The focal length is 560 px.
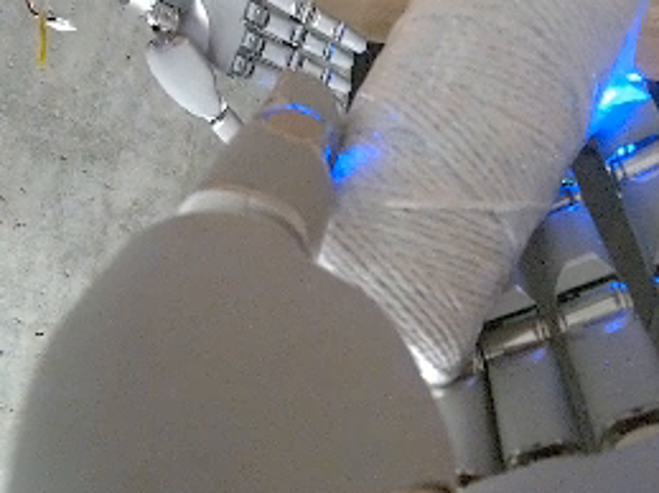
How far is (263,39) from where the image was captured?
525mm

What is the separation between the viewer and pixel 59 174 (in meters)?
0.89

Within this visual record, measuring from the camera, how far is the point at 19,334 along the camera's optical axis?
2.972 ft

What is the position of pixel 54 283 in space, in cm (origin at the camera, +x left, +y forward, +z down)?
(41.4, 92.1, 5.8)

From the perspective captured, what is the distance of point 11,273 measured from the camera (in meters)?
0.88

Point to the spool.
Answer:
(492, 95)

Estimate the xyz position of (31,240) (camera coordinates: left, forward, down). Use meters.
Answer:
(0.426, 0.884, -0.002)

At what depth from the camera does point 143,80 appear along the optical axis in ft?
3.06

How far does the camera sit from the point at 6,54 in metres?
0.81

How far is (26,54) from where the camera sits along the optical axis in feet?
2.71

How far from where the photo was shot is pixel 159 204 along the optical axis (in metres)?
0.99
